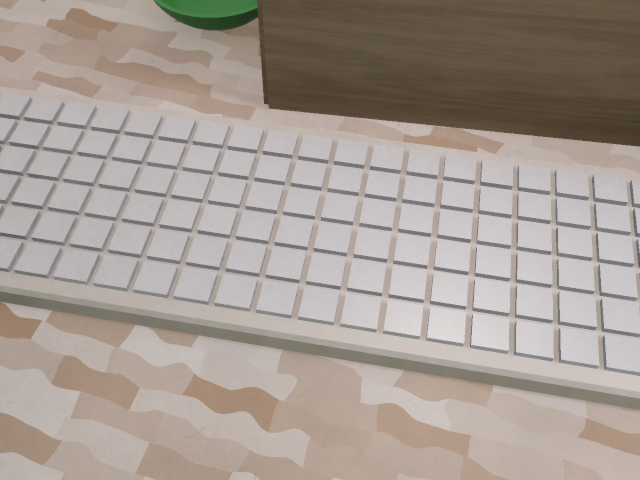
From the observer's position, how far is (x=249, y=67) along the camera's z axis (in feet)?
1.435

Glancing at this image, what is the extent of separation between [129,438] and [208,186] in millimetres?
130

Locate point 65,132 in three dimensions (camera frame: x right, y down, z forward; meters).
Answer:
(-0.136, -0.057, 0.378)

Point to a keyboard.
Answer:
(324, 243)

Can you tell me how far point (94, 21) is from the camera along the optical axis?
1.519 feet

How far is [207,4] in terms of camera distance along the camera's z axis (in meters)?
0.469

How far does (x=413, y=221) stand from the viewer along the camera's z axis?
34.5 cm

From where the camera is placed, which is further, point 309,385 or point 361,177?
point 361,177

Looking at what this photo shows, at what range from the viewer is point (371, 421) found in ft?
0.989

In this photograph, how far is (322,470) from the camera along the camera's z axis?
0.289m

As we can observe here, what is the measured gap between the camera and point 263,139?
38.1 cm

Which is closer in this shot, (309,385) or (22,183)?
(309,385)

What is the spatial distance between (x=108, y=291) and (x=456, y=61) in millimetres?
210

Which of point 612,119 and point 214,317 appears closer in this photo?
point 214,317

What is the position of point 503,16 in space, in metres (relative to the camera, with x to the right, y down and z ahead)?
(0.089, -0.109, 0.345)

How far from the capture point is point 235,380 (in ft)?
1.024

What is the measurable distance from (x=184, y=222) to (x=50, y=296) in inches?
2.74

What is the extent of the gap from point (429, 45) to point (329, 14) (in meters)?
0.054
